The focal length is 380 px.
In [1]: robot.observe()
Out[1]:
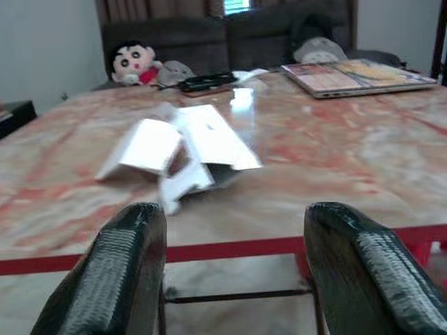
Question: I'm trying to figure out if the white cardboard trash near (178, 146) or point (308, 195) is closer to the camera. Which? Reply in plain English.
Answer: Point (308, 195).

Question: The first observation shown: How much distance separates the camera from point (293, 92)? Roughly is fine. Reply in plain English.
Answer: 0.85 meters, roughly.

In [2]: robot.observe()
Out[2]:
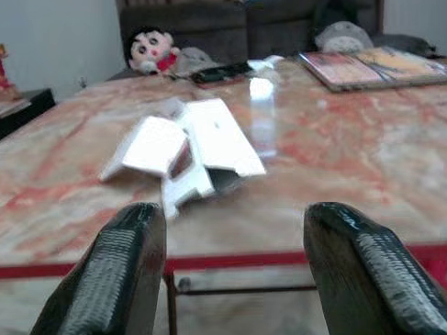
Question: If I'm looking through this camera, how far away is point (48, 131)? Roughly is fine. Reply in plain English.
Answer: Its depth is about 0.72 meters.

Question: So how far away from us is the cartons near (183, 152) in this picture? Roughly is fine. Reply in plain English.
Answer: The cartons near (183, 152) sits about 0.46 meters away.

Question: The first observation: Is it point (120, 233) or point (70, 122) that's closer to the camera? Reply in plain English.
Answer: The nearer one is point (120, 233).

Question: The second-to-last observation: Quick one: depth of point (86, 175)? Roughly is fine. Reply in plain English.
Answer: Its depth is about 0.51 meters.

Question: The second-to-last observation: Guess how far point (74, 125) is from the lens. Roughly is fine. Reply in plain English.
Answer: Its depth is about 0.80 meters.

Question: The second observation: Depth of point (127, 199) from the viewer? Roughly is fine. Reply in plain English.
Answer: 0.42 meters from the camera.

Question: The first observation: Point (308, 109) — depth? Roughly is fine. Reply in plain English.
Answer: The camera is 0.71 meters from point (308, 109).

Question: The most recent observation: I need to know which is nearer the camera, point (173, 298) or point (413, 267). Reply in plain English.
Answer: Point (413, 267) is closer.

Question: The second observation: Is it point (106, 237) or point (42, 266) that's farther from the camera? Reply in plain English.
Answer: That's point (42, 266).

